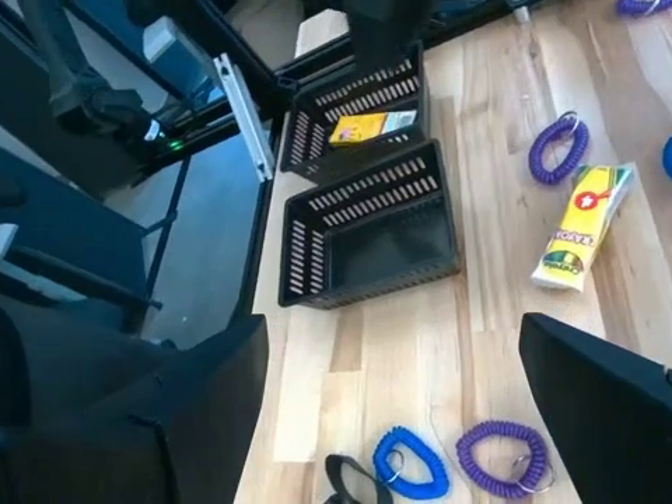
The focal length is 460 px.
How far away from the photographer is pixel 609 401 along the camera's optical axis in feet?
0.237

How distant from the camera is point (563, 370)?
0.085 m

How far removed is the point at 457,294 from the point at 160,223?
2329 mm

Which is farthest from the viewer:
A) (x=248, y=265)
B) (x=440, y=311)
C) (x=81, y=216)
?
(x=81, y=216)

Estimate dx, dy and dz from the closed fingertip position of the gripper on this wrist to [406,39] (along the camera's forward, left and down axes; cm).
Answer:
(17.6, -2.9, -15.3)

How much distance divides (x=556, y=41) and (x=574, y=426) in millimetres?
432

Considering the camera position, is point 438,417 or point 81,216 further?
point 81,216

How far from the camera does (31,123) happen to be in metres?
2.550

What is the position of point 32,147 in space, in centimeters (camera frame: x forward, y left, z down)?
(265.9, 172.5, -59.6)

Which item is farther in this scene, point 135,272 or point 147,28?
point 135,272

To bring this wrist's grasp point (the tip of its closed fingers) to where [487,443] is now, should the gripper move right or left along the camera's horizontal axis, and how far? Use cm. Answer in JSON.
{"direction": "right", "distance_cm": 8.4}

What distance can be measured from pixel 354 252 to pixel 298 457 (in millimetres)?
184

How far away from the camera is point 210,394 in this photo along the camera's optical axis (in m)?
0.073

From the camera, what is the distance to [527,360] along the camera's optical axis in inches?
3.97

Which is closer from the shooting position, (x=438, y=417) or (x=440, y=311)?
(x=438, y=417)

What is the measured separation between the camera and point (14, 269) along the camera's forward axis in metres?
1.298

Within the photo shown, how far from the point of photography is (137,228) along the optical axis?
7.990 ft

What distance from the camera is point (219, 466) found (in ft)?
0.255

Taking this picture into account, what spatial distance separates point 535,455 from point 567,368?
0.227 meters

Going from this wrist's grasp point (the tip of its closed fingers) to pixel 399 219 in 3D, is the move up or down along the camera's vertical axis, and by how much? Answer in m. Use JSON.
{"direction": "up", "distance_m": 0.049}

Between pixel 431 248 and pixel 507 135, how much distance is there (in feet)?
0.406

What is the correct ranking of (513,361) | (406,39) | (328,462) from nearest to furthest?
(406,39), (513,361), (328,462)

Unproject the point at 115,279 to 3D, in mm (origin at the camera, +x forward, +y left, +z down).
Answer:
(2058, 975, 120)

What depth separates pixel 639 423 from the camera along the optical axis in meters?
0.066

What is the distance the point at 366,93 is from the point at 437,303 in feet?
0.860

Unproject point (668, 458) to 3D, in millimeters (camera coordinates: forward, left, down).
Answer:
(60, -47, 29)

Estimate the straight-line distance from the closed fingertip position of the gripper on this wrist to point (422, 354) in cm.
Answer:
25.1
